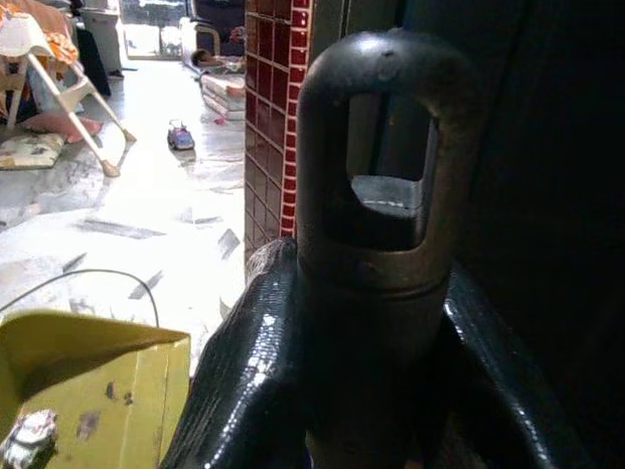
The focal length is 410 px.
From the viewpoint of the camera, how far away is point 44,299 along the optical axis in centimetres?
122.0

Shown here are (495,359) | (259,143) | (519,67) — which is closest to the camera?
(495,359)

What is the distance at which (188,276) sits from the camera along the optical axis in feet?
4.464

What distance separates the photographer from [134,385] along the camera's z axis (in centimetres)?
53.9

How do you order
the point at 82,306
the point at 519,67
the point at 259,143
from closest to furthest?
the point at 519,67, the point at 259,143, the point at 82,306

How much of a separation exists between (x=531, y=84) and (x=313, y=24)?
25.1cm

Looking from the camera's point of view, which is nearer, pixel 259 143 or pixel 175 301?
pixel 259 143

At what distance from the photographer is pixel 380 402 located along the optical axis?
0.066 metres

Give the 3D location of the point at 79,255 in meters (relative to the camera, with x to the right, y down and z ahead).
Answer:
(-0.807, 0.072, 1.412)

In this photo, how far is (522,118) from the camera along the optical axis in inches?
18.70

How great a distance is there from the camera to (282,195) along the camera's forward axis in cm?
52.9

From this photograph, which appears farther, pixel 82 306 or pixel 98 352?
pixel 82 306

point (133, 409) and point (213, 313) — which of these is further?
point (213, 313)

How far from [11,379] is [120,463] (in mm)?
175

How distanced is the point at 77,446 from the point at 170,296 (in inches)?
32.40

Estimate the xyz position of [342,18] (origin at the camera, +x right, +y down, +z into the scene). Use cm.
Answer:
(3.1, -22.1, 41.9)

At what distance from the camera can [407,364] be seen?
0.064m

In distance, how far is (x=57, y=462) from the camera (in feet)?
1.496

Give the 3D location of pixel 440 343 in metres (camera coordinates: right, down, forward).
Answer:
(0.019, 0.017, 0.062)

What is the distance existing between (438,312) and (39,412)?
0.577 metres

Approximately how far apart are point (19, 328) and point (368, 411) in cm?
56.6

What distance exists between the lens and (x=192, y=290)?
4.279 ft

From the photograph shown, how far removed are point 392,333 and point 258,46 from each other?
517 mm
